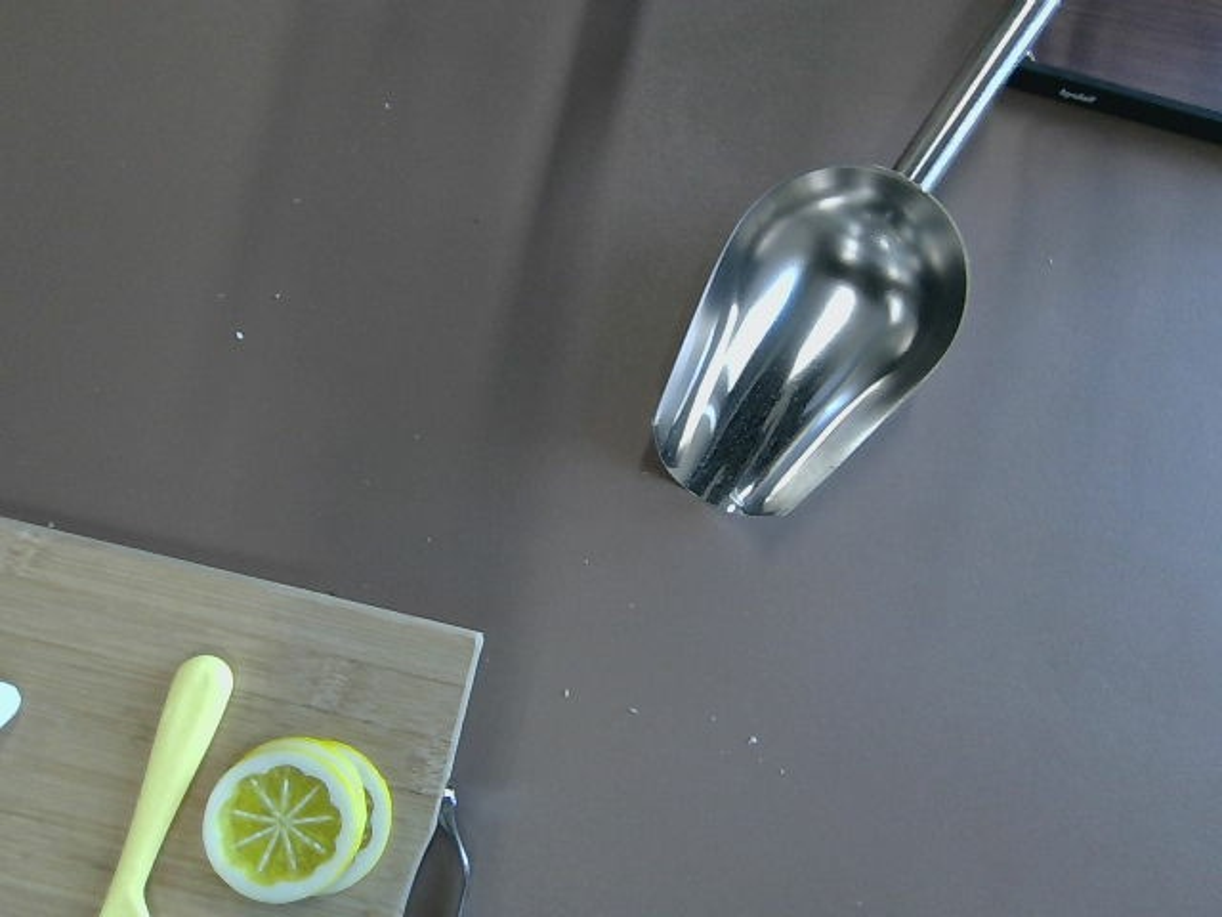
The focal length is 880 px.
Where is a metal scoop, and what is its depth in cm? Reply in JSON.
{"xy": [812, 344], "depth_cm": 35.9}
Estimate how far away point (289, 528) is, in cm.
37.1
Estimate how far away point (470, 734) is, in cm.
36.7
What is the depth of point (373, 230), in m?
0.382
